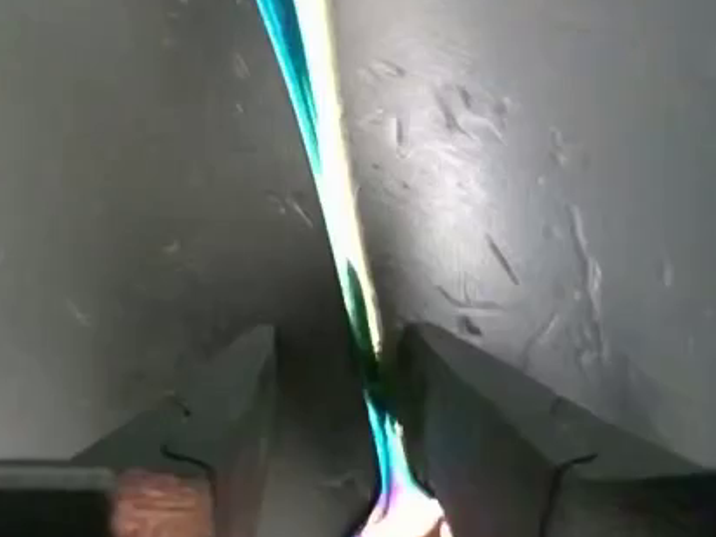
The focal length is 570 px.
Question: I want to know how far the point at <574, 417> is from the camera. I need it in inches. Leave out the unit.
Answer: 2.9

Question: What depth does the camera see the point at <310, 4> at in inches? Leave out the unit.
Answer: 4.3

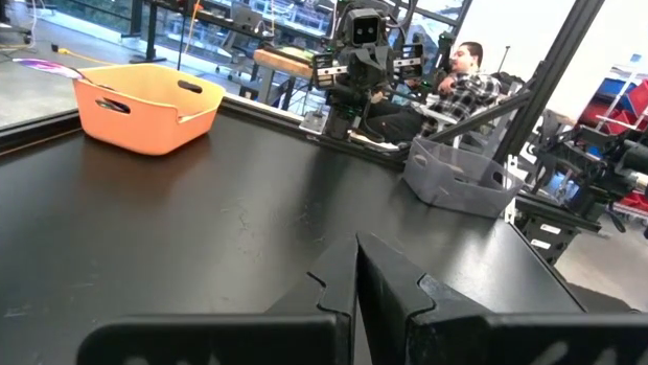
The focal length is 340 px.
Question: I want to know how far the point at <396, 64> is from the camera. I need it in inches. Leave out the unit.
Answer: 22.3

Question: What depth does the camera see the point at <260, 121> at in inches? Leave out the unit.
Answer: 29.1

